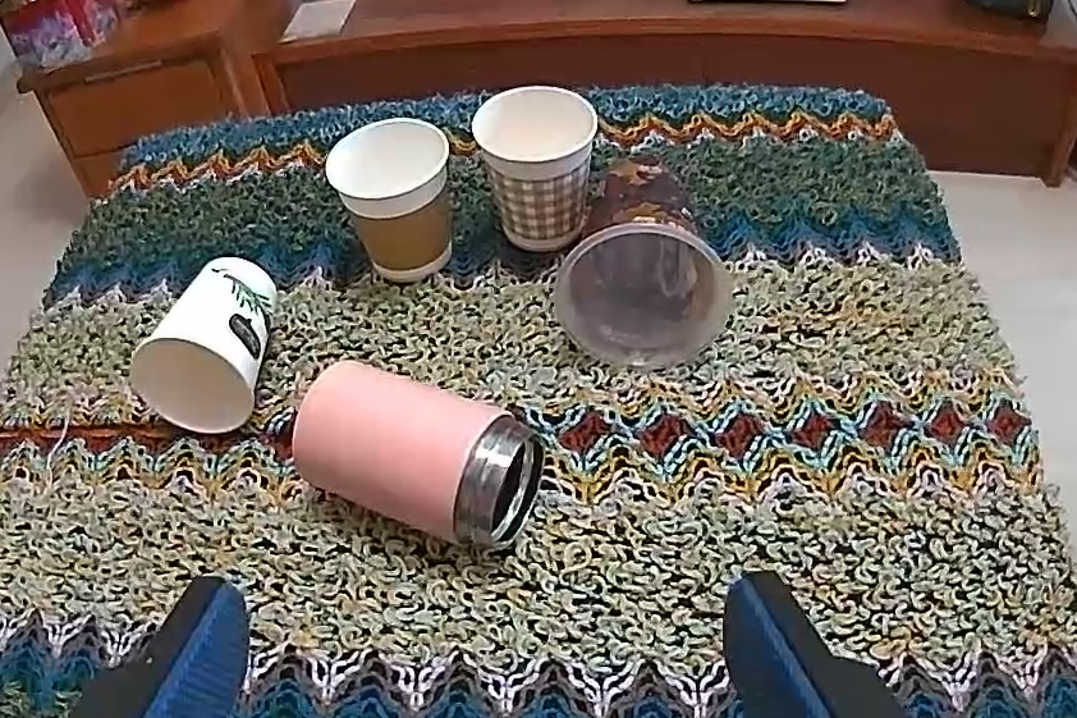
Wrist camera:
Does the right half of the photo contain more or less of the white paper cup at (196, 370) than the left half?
less

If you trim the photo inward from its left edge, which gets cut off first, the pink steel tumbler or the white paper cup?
the white paper cup

